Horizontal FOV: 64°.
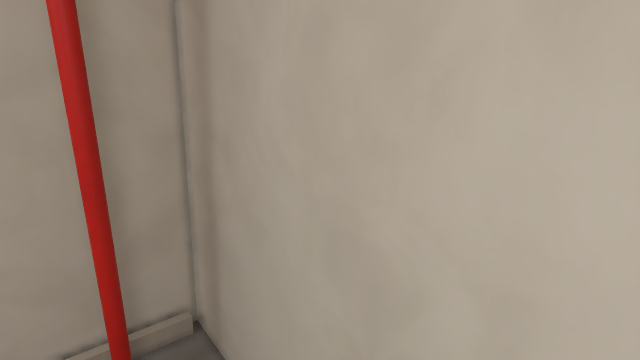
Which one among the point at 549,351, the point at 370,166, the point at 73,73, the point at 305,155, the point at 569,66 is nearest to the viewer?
the point at 569,66

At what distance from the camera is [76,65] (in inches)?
53.45

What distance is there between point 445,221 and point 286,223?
1.977 feet

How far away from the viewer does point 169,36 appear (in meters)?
1.761

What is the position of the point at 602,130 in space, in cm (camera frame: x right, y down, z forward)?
(37.2, -6.5, 67.0)

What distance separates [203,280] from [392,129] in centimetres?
143.4

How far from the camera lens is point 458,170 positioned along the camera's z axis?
0.885 metres

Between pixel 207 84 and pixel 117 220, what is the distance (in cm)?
66.9

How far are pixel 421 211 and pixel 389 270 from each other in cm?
19.0

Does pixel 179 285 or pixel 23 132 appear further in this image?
pixel 179 285

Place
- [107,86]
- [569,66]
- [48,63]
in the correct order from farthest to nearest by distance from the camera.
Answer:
[107,86], [48,63], [569,66]

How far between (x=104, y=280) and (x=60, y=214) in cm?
31.1

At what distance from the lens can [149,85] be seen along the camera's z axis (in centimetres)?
179.0

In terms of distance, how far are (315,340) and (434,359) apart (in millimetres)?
489

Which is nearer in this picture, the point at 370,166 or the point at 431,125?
the point at 431,125

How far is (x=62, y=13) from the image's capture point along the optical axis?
1289 mm

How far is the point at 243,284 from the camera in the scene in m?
1.812

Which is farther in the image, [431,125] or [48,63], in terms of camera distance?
[48,63]

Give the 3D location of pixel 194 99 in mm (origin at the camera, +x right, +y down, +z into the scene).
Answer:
(-440, -282, 1781)

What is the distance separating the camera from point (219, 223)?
186.3cm

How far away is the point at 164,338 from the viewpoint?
7.257ft

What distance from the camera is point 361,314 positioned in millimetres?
1239

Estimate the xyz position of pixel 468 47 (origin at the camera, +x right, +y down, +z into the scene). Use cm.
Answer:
(23.7, -21.1, 81.0)
